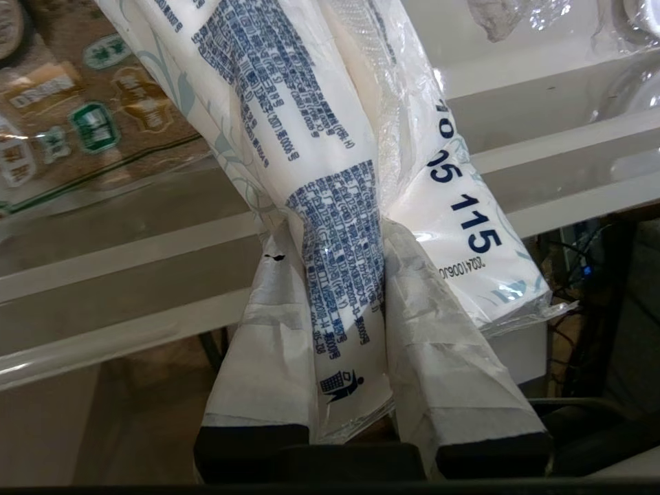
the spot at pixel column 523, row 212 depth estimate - 25 centimetres.
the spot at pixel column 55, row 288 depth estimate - 24 centimetres.
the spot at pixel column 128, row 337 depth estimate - 21 centimetres.
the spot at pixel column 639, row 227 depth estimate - 115 centimetres.
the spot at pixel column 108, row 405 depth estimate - 86 centimetres.
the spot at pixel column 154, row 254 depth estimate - 25 centimetres.
